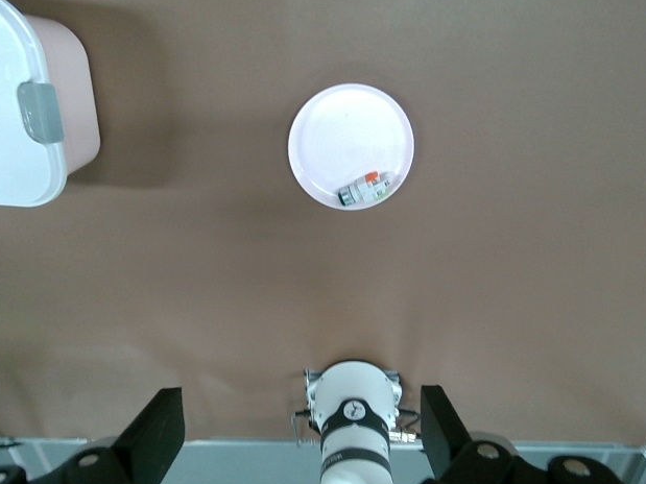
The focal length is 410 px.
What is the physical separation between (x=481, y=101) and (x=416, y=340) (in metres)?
0.431

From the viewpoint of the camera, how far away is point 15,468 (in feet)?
0.331

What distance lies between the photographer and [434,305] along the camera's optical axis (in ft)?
2.365

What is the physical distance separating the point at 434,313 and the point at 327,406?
25.7 centimetres

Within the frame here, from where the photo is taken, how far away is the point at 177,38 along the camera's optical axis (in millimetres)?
561

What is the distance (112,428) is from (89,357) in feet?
0.672

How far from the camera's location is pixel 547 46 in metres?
0.539

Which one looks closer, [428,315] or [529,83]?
[529,83]

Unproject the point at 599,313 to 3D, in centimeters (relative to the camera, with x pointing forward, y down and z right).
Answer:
(71.0, 12.9, 49.7)

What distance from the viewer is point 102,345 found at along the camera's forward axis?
2.627 feet

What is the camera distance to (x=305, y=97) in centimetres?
58.5

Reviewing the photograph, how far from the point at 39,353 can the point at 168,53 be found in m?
0.656

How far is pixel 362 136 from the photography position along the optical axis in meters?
0.601

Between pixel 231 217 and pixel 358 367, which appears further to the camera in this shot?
pixel 358 367

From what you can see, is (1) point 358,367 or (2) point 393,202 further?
(1) point 358,367

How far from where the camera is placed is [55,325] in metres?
0.786

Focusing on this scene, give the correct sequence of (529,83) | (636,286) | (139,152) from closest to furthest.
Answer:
(529,83) < (139,152) < (636,286)

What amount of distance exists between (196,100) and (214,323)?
0.400 metres

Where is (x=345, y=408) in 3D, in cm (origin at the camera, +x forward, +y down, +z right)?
(69.4, 28.9, 4.0)

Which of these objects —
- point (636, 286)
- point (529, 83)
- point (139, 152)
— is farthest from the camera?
point (636, 286)

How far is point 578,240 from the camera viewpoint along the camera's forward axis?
654 mm

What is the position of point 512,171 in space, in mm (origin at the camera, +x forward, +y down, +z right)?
(613, -108, 291)

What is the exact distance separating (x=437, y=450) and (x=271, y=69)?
0.553m
